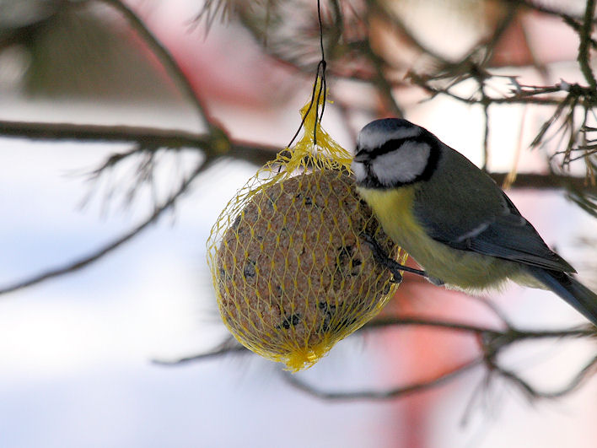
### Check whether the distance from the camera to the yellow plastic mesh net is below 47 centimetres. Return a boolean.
true

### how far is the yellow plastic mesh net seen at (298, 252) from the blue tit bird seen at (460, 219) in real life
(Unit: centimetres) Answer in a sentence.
My estimate is 6.6 centimetres.

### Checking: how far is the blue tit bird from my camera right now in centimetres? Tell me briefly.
33.7 centimetres or so.

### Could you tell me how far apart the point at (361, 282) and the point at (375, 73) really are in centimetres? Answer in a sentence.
I get 12.0 centimetres.

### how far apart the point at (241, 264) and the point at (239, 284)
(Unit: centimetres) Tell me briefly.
Straight line: 0.7 centimetres.

